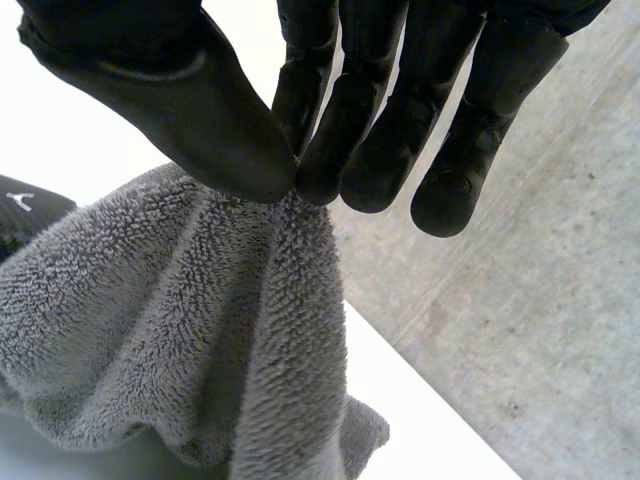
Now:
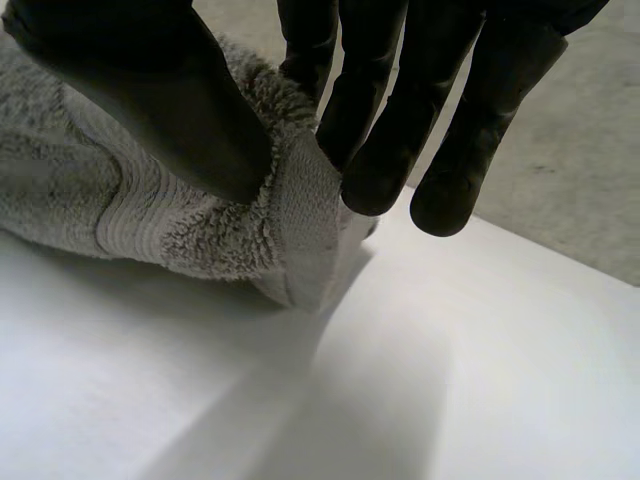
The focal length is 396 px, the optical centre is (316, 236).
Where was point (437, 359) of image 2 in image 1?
out of view
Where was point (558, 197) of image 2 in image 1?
out of view
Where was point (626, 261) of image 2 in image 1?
out of view
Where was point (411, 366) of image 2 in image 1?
out of view
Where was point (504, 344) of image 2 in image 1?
out of view
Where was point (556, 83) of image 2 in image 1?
out of view
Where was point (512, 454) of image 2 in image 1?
out of view
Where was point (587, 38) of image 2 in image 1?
out of view
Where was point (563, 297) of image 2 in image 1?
out of view
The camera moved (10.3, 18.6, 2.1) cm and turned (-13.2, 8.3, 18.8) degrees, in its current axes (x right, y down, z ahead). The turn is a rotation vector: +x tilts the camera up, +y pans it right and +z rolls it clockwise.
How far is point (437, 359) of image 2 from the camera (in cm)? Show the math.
In image 1: out of view, so can't triangulate
Depth by eye ≈ 28.0 cm
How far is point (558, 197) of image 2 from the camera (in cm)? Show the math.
In image 1: out of view, so can't triangulate
Depth by eye ≈ 60.1 cm
